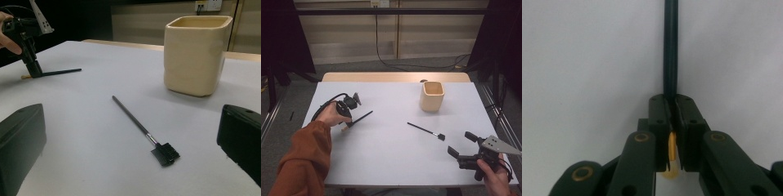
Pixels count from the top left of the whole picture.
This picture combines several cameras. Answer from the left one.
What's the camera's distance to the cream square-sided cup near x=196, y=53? About 25.7 centimetres
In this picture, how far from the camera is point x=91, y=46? About 60.5 centimetres
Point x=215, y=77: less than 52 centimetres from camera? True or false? True
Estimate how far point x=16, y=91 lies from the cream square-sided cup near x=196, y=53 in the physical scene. About 36.7 centimetres
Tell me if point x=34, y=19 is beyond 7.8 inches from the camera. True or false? True
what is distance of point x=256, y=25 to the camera About 124.3 centimetres
